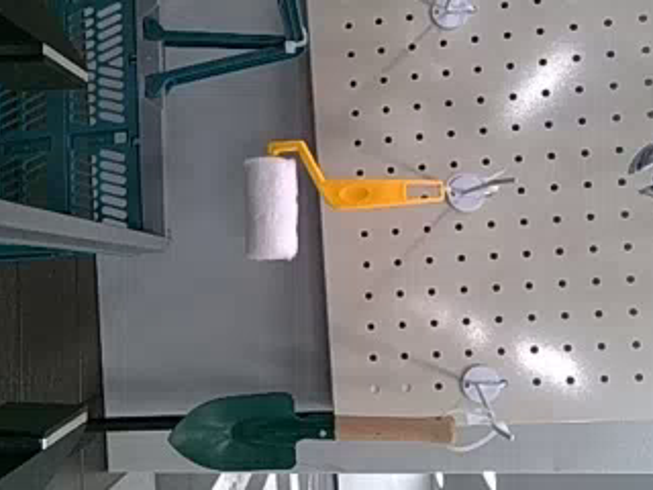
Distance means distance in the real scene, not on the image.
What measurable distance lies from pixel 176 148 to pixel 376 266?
251mm

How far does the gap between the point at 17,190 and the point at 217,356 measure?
244 millimetres

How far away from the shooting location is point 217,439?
0.321 m

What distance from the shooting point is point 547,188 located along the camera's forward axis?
0.409 m

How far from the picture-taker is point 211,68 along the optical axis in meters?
0.330

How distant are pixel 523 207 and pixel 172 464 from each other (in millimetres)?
451

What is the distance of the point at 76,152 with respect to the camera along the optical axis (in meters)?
0.329

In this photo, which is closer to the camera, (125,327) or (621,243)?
(621,243)

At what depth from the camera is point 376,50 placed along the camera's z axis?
0.425 meters

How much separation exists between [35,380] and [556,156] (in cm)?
51.2

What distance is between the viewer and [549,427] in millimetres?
439

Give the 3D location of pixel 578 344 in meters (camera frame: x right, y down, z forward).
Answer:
(0.224, 0.089, 0.403)

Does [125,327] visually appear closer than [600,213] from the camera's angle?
No

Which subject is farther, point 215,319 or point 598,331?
point 215,319

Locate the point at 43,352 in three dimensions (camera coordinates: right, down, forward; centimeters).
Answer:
(-26.3, 10.0, 39.4)

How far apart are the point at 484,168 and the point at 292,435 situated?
0.939ft

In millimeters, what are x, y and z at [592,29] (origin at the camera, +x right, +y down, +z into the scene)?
(240, -195, 411)

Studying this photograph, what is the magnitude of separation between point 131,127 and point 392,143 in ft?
0.753

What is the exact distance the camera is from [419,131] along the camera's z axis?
419 mm

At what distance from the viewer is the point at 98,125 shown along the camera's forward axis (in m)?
0.322

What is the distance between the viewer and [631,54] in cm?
40.8
